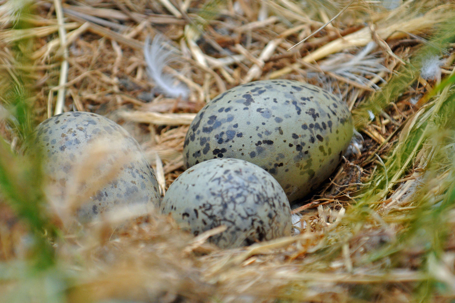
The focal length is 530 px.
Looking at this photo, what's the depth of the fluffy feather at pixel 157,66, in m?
Estimated at 0.270 metres.
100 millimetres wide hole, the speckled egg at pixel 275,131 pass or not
yep
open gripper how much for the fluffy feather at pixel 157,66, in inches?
Best guess: 0.6 inches.
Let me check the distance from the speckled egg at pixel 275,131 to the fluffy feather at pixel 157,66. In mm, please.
I'd say 96 millimetres.
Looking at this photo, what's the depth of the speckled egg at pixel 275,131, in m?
Depth: 0.199 metres.
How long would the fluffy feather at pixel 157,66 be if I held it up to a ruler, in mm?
It comes to about 34 millimetres.
